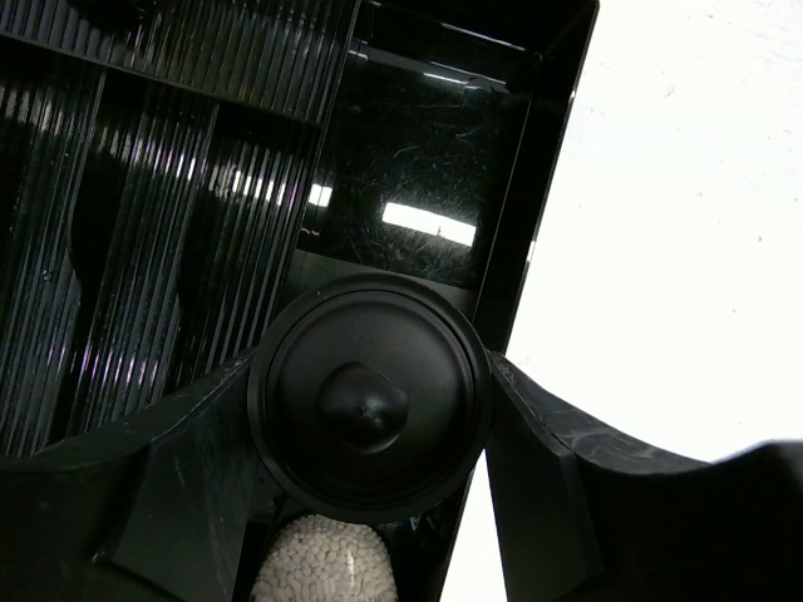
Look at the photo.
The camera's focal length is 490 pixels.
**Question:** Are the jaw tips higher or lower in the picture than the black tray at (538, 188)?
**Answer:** Lower.

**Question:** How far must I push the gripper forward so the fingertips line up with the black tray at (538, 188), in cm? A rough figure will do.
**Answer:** 8 cm.

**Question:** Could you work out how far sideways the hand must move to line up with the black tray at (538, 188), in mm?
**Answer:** 62 mm right.

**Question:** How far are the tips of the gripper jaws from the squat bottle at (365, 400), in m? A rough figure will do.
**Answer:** 0.04 m.

